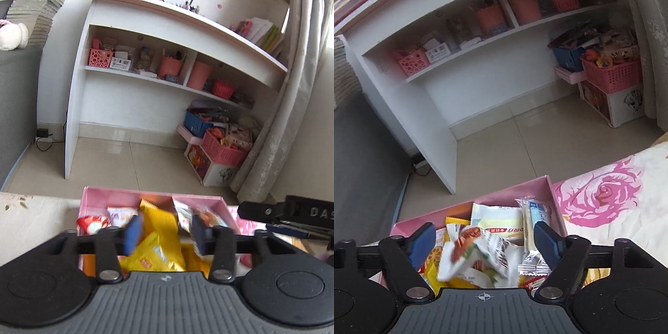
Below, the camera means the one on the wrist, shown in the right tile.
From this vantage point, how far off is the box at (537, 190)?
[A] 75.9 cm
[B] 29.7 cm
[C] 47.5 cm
[B]
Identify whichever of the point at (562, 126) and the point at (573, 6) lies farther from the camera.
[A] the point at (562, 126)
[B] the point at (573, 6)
[A]
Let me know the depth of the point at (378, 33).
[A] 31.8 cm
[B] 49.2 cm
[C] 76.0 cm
[B]
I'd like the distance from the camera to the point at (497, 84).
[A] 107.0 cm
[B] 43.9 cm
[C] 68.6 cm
[A]
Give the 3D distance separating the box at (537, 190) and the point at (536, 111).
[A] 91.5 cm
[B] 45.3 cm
[A]
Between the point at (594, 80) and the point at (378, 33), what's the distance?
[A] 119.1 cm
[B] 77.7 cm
[B]
